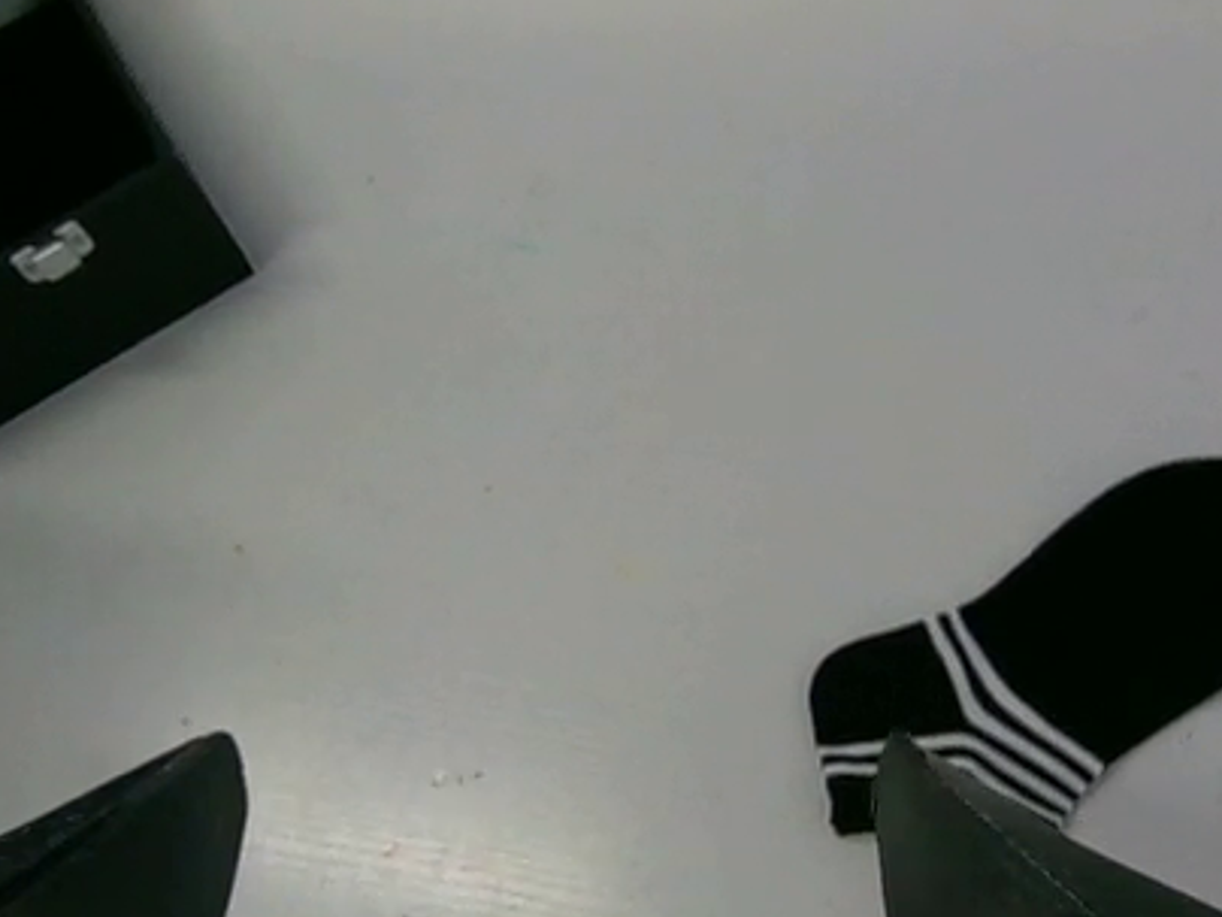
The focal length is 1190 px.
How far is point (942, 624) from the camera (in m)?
0.423
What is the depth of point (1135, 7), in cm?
52.2
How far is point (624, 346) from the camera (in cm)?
50.1
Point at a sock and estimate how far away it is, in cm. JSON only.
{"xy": [1166, 585], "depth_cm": 41.2}
